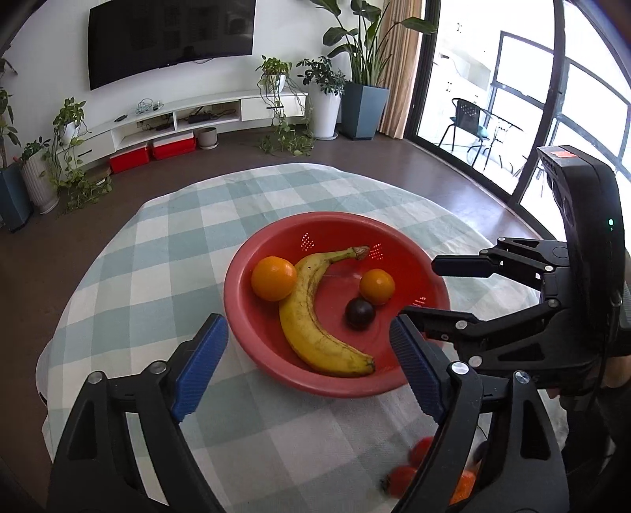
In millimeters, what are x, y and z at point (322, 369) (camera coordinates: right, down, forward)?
(11, 86, 165)

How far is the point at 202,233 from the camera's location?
31.0 centimetres

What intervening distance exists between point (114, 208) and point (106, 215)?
0.241 ft

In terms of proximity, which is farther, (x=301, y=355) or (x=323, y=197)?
(x=323, y=197)

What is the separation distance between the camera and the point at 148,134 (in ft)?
4.596

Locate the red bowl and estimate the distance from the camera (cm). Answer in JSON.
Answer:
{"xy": [245, 316], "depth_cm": 16.9}

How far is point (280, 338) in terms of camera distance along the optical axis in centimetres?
20.3

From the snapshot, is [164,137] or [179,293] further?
[164,137]

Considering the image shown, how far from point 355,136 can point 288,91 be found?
29.99 inches

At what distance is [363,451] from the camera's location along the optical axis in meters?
0.142

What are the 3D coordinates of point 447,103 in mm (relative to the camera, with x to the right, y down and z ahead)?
(1579, -1677, 2037)

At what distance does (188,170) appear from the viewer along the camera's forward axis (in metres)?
1.437

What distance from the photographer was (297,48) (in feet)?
5.046

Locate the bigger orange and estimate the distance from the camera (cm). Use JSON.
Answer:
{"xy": [273, 277], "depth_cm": 19.8}

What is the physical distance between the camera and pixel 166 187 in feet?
4.209

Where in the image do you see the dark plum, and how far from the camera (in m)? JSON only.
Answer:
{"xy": [360, 313], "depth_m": 0.220}

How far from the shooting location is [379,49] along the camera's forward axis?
1620mm

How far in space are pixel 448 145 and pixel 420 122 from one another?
40.3cm

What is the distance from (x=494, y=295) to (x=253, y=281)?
0.314 meters

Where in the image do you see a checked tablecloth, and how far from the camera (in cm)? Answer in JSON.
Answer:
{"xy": [166, 284], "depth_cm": 24.1}

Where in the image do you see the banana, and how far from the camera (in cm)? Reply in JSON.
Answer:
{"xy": [312, 316], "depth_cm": 20.3}

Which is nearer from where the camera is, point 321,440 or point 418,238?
point 321,440
